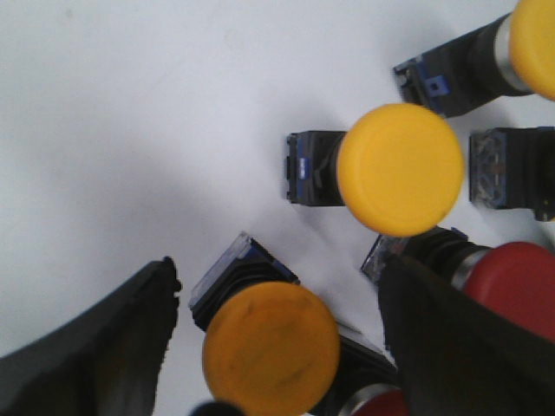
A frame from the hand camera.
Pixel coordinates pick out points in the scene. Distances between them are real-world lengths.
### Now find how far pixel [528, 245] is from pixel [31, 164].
Roughly 18.0 cm in a straight line.

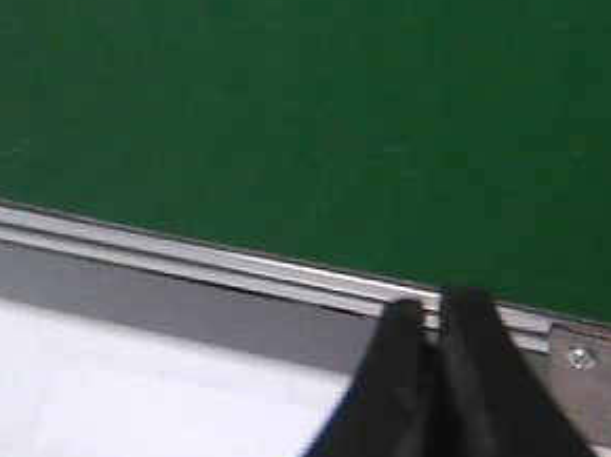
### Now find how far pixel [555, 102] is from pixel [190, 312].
Roughly 14.7 cm in a straight line.

